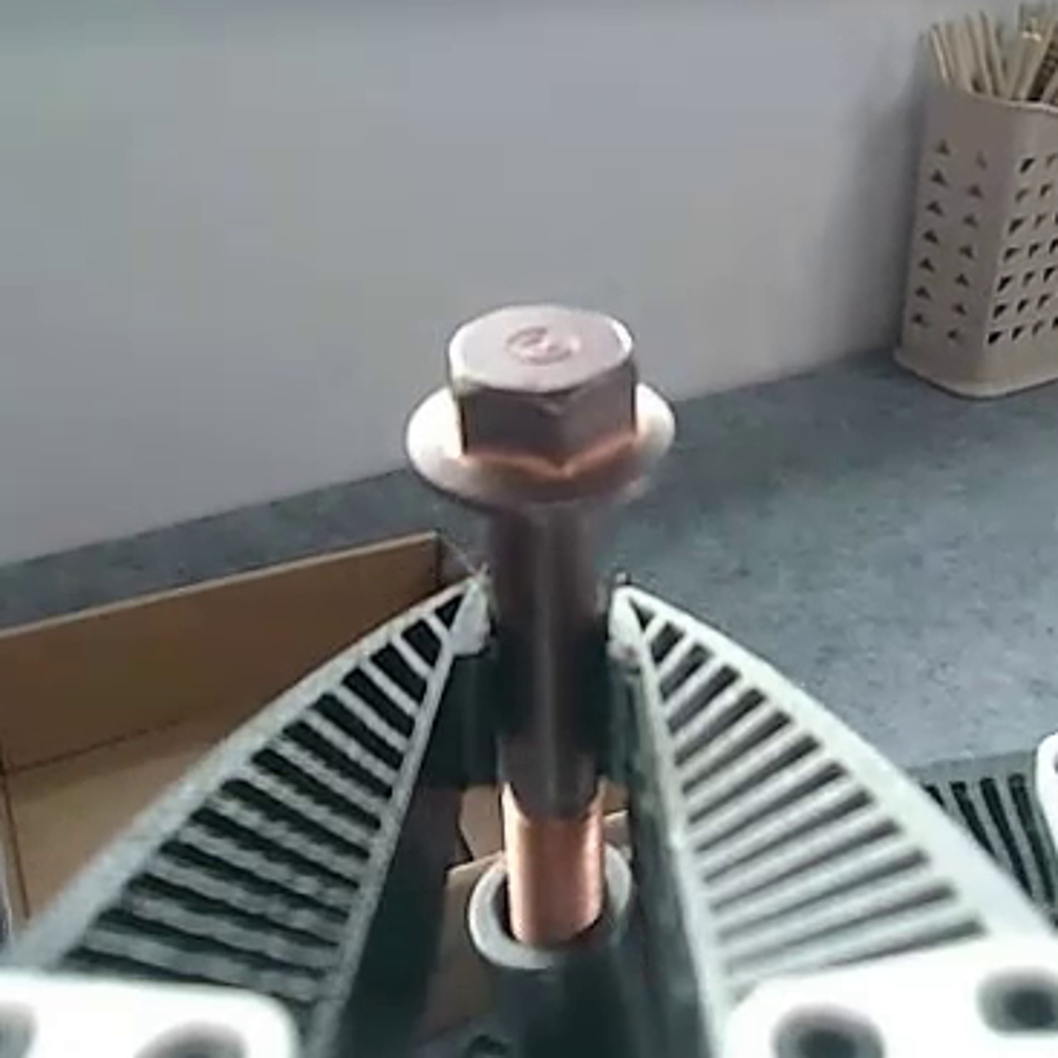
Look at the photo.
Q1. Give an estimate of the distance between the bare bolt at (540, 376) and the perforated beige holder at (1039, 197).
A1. 62 centimetres

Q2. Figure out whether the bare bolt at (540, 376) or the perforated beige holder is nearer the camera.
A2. The bare bolt

